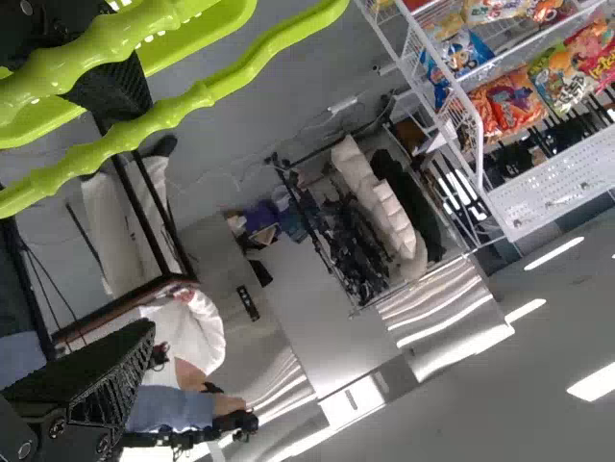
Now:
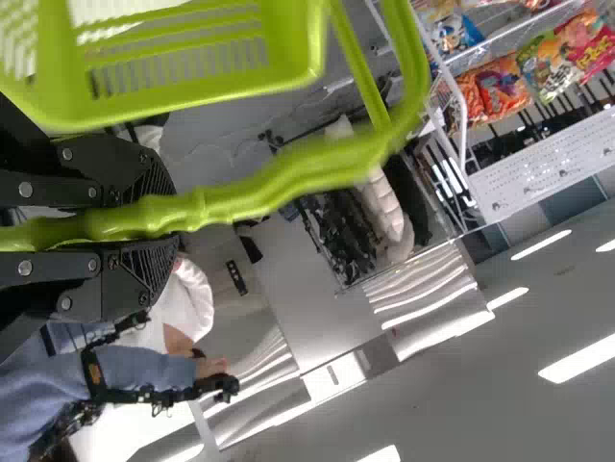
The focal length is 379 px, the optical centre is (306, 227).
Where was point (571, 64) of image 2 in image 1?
[584, 74]
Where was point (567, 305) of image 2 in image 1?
[589, 316]
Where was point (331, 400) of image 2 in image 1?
[350, 426]
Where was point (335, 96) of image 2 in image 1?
[340, 117]
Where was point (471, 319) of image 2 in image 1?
[490, 333]
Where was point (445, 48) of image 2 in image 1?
[454, 65]
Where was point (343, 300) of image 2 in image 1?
[357, 321]
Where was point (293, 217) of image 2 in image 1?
[302, 238]
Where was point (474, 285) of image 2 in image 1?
[489, 297]
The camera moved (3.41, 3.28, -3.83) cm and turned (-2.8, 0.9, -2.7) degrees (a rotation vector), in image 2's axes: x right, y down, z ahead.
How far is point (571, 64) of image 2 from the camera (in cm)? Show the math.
Match in image 1: (584, 74)
Lens distortion: small
With the camera's turn undone = (584, 74) rotated by (2.8, -0.9, 2.7) degrees = (588, 67)
Parallax in x = 588 - 571 = 17 px
Pixels from centre = 588 - 306 = 282 px
Depth = (focal length · move right - pixels from centre · move ahead) / parallax = (379 · 3.41 - 282 · (-3.83)) / 17 = (1292.39 - (-1080.06)) / 17 = 2372.45 / 17 = 139.6 cm
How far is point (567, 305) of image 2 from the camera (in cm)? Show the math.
Match in image 1: (589, 316)
Lens distortion: small
With the camera's turn undone = (589, 316) rotated by (2.8, -0.9, 2.7) degrees = (573, 309)
Parallax in x = 573 - 567 = 6 px, too small to triangulate
Estimated depth ≈ 374.6 cm
